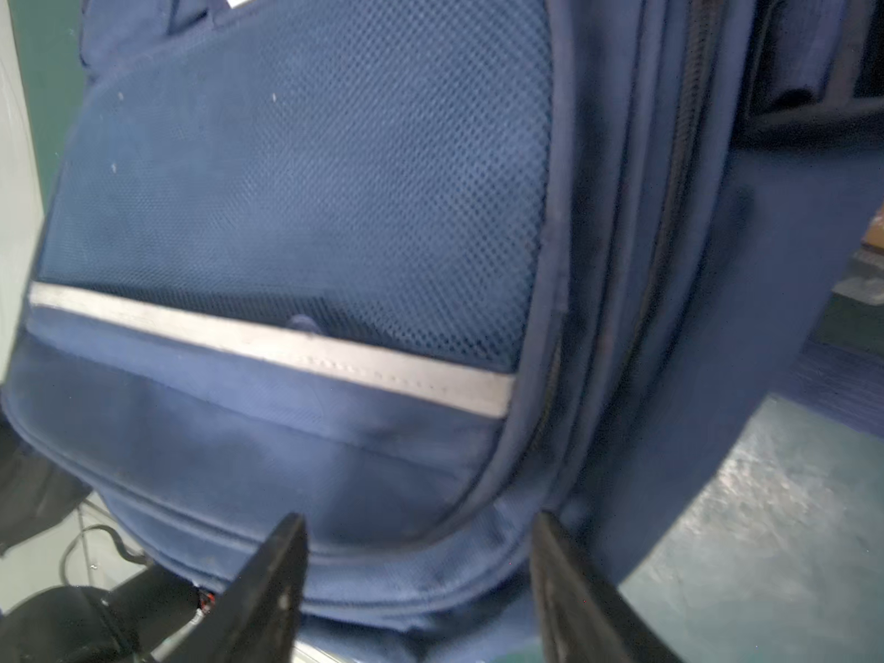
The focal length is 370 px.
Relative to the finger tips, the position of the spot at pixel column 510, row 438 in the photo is higher.
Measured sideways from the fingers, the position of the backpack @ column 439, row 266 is 0.9cm right.
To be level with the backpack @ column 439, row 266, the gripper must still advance 2.4cm.
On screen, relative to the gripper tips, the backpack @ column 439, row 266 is higher.
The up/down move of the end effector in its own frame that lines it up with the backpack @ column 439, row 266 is 6.1cm up.
